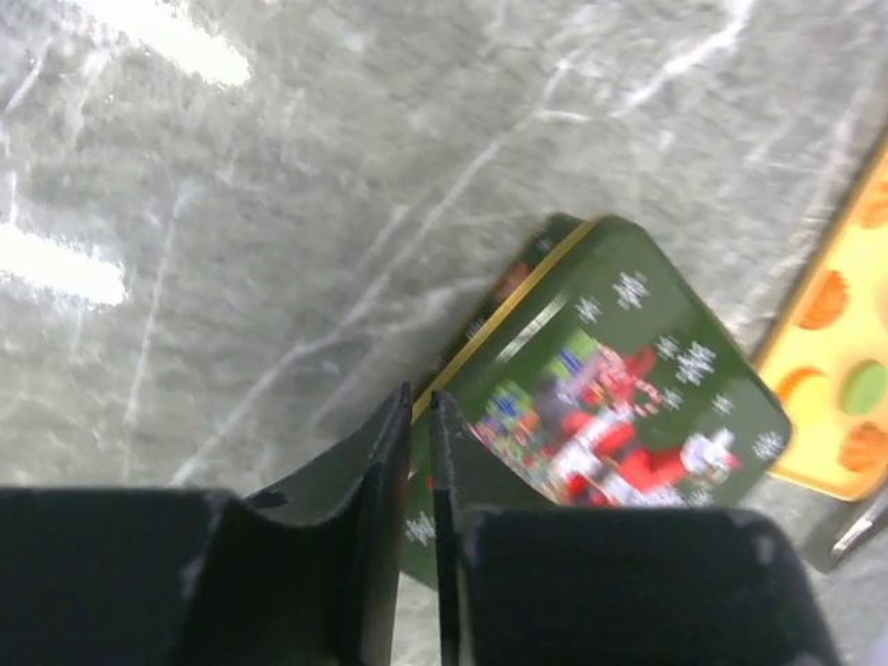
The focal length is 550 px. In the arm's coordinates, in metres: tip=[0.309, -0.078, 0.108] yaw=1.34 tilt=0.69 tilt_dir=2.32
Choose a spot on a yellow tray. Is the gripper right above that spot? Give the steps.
Yellow tray: pixel (824, 357)
Spot straight below the gripper: (335, 311)
Offset right in the image ≈ 0.344 m
Offset up in the image ≈ -0.068 m
Image right, in the arm's axes = (cos(yaw), sin(yaw)) = (cos(1.34), sin(1.34)) = (0.229, 0.973)
Image up, in the arm's axes = (-sin(yaw), cos(yaw)) = (-0.973, 0.229)
Move = offset right * image right + offset up * image up = 0.344 * (0.229, 0.973) + (-0.068) * (-0.973, 0.229) = (0.145, 0.319) m
Goal = tip + move = (0.309, -0.078) + (0.145, 0.319) = (0.454, 0.241) m
Distance to move = sqrt(0.145^2 + 0.319^2) = 0.350 m
Lined up (within 0.02 m)? 0.350 >= 0.02, so no
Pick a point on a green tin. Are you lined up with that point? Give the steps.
Green tin: pixel (593, 373)
Spot straight below the gripper: (335, 311)
Offset right in the image ≈ 0.089 m
Offset up in the image ≈ -0.019 m
Image right, in the arm's axes = (cos(yaw), sin(yaw)) = (cos(1.34), sin(1.34)) = (0.229, 0.973)
Image up, in the arm's axes = (-sin(yaw), cos(yaw)) = (-0.973, 0.229)
Move = offset right * image right + offset up * image up = 0.089 * (0.229, 0.973) + (-0.019) * (-0.973, 0.229) = (0.039, 0.082) m
Goal = tip + move = (0.309, -0.078) + (0.039, 0.082) = (0.348, 0.004) m
Distance to move = sqrt(0.039^2 + 0.082^2) = 0.091 m
Lined up (within 0.02 m)? 0.091 >= 0.02, so no
